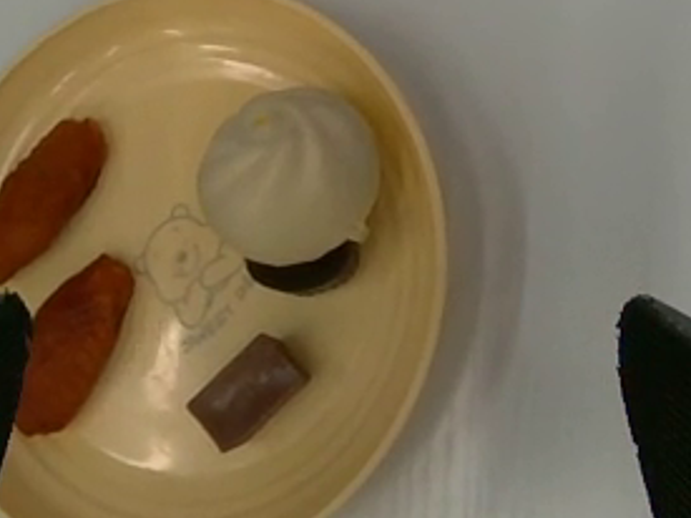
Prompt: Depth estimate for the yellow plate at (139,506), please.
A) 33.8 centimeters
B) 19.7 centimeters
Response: A) 33.8 centimeters

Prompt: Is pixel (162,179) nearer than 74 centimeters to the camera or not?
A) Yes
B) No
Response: A) Yes

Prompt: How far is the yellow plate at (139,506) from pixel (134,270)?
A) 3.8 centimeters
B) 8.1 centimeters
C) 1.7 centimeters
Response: B) 8.1 centimeters

